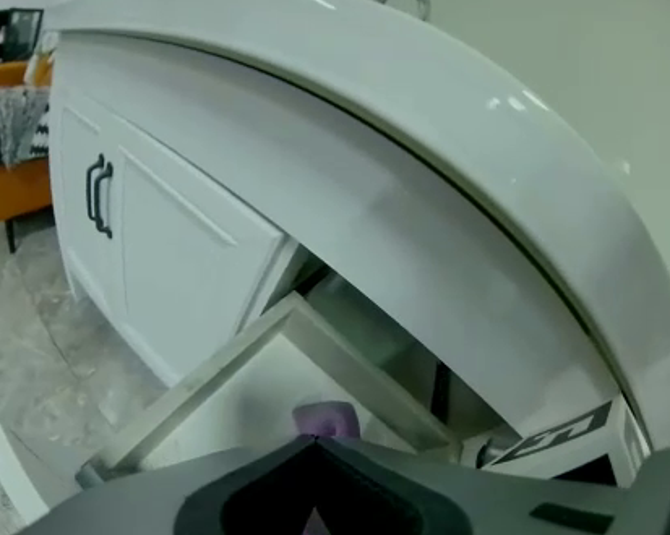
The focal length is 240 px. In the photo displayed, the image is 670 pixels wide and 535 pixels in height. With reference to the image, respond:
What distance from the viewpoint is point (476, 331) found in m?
0.148

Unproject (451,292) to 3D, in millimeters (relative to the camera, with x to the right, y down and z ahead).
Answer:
(73, 14, 148)

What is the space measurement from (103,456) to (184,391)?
0.069 m

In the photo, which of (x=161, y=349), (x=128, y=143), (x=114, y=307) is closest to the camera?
(x=128, y=143)

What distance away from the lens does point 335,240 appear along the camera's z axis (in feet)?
0.555

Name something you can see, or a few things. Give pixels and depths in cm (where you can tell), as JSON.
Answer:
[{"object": "cloth", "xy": [326, 422]}, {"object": "black handle", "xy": [96, 198], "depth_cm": 25.2}]

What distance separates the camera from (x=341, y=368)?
0.820 feet

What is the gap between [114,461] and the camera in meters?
0.083

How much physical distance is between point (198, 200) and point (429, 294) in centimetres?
20.6

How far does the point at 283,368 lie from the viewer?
0.797ft

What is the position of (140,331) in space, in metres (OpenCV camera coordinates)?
(-0.375, 0.110, 0.377)

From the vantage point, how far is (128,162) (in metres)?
0.228

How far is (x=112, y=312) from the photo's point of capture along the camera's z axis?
0.421 m

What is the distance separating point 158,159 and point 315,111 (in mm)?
175

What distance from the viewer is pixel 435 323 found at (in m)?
0.158

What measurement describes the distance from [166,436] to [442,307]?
0.235m

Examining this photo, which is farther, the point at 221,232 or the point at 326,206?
the point at 221,232

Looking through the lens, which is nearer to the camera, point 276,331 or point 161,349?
point 276,331
